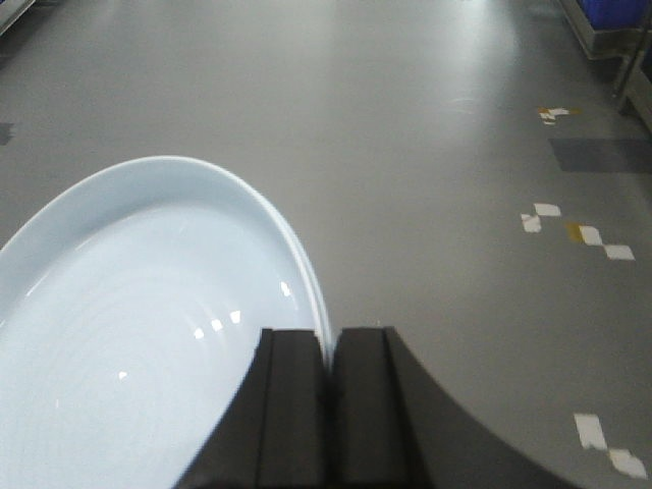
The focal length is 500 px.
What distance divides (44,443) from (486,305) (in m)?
1.24

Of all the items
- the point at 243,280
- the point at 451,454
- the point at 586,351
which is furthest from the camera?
the point at 586,351

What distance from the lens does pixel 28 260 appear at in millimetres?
197

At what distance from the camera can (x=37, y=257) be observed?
7.77 inches

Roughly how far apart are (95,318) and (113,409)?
34 millimetres

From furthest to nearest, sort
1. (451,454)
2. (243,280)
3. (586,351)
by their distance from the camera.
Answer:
(586,351) > (243,280) > (451,454)

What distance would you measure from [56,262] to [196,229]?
0.06 meters

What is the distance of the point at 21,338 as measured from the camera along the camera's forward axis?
0.19 meters

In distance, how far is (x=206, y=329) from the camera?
0.17m

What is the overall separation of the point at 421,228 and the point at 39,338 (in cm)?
134.3

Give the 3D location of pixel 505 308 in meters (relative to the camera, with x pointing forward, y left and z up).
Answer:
(1.286, -0.458, -0.204)

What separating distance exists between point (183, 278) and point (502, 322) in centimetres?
120.9

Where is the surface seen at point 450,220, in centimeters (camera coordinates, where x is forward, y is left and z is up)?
(148.9, -37.0, 2.2)

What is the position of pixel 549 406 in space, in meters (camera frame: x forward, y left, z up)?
(1.117, -0.493, -0.395)

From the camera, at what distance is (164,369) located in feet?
0.55

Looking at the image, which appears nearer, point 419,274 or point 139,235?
point 139,235

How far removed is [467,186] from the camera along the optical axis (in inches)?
62.18

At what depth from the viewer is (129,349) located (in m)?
0.17

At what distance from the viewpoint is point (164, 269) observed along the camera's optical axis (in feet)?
0.59

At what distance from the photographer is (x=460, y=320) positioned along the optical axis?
4.144 ft

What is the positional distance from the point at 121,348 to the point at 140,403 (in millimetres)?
21

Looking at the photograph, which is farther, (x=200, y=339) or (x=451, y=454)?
(x=200, y=339)

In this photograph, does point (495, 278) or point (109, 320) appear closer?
point (109, 320)
